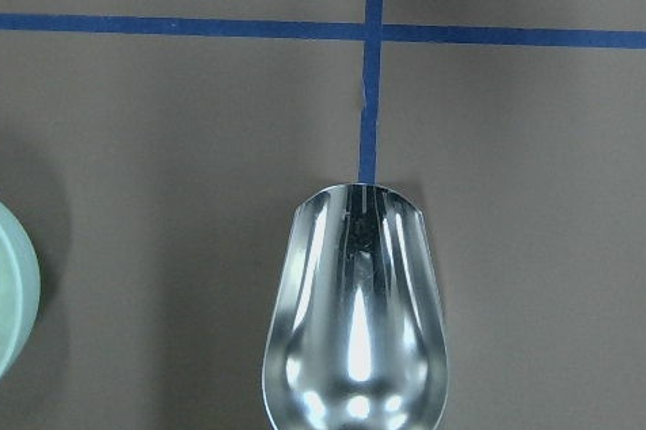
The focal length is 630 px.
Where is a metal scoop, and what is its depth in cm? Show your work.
Pixel: (354, 360)
Endpoints: (272, 320), (441, 320)
Size in the image = 441 - 272 = 169 px
Real size ~ 9.5 cm
Distance = focal length * real size / size in the image = 630 * 9.5 / 169 = 35.4 cm
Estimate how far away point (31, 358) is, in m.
0.377
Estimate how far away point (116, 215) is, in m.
0.377
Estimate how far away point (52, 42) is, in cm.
37.9
